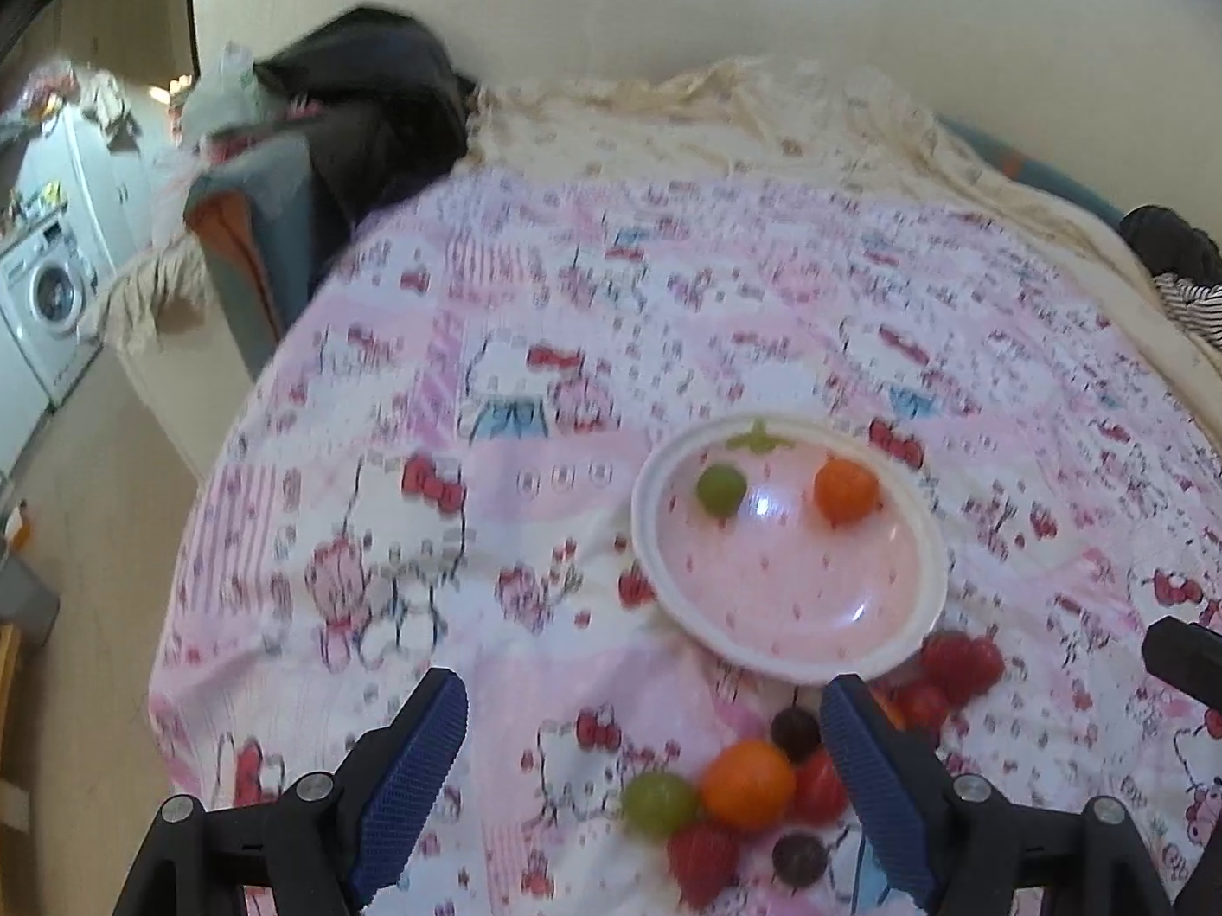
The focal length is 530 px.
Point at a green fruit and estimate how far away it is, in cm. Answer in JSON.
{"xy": [719, 486], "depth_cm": 31.9}
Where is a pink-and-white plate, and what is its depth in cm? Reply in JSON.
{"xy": [924, 624], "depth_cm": 26.7}
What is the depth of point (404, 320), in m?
0.377
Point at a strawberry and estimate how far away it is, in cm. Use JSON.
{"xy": [702, 850], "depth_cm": 18.8}
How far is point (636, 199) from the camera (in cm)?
67.3
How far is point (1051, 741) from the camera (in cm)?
22.6
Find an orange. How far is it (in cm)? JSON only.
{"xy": [847, 490], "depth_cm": 31.6}
